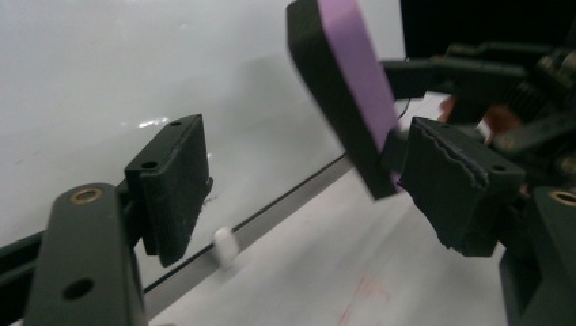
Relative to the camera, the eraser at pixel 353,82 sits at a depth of 4.6 inches.
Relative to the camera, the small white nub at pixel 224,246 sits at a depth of 7.1 inches.
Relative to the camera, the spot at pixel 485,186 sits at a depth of 2.8 inches.
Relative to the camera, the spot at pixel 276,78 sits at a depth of 8.1 inches.
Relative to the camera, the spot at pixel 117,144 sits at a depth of 5.6 inches.
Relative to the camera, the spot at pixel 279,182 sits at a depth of 8.5 inches.
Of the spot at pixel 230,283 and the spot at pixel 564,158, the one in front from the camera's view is the spot at pixel 564,158.
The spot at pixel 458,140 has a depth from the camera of 3.4 inches.
